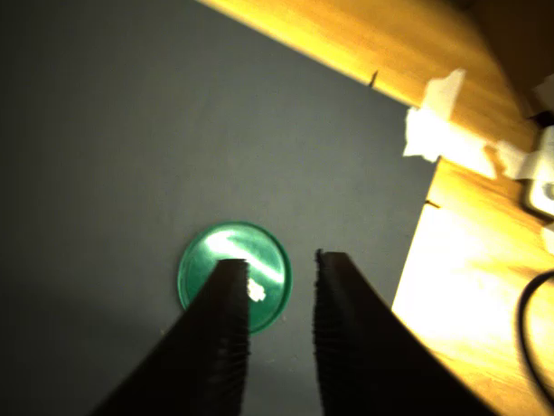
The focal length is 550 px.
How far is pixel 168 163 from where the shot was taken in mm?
319

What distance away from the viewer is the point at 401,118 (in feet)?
1.187

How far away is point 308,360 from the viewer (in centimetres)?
35.2

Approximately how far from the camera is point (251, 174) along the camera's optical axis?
1.091 feet

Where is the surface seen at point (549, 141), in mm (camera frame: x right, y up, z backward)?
(191, 46, -388)

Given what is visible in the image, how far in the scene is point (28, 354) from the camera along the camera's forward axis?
0.304 meters

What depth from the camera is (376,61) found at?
36.5 centimetres

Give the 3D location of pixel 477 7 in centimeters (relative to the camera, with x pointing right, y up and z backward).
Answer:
(14.0, 14.0, -38.8)

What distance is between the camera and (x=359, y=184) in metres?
0.349

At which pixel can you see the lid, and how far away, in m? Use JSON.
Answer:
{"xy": [273, 262], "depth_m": 0.343}

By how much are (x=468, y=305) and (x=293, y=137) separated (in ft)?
0.559

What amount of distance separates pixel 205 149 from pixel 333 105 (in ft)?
0.282

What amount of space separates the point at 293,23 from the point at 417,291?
19.3cm

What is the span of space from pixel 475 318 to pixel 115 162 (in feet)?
0.856

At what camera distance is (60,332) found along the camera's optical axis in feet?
1.010
